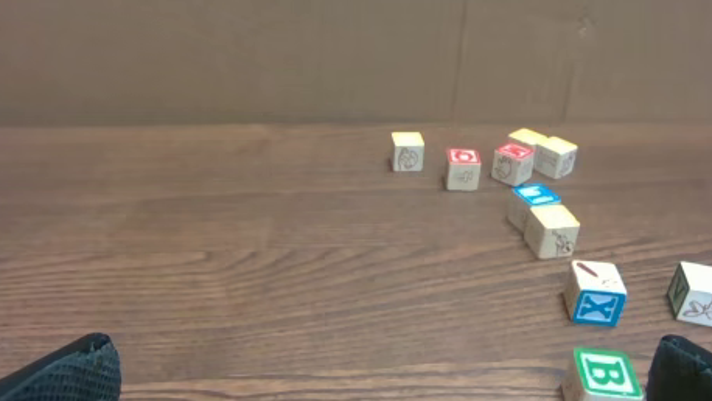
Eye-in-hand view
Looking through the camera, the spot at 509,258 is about 392 millimeters away.
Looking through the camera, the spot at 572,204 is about 463 millimeters away.
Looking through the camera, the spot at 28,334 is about 327 millimeters away.
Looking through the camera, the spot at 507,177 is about 490 millimeters away.
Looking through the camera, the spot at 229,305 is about 348 millimeters away.
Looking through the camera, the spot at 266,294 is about 359 millimeters away.
